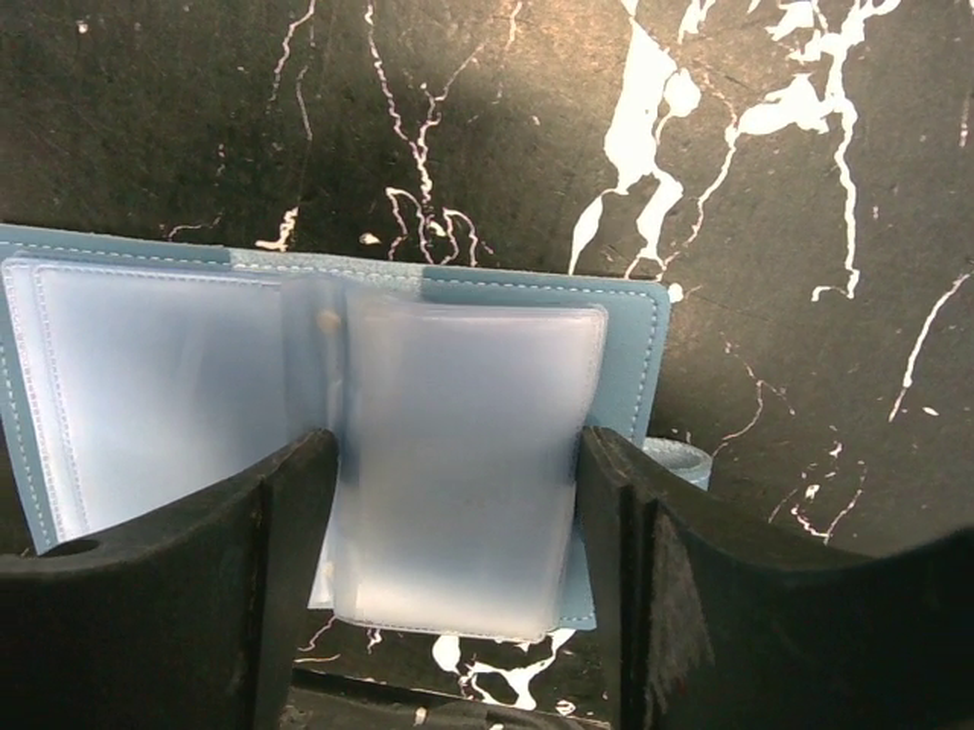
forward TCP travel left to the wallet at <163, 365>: 0.8 centimeters
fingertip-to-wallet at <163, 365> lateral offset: left 6.7 centimeters
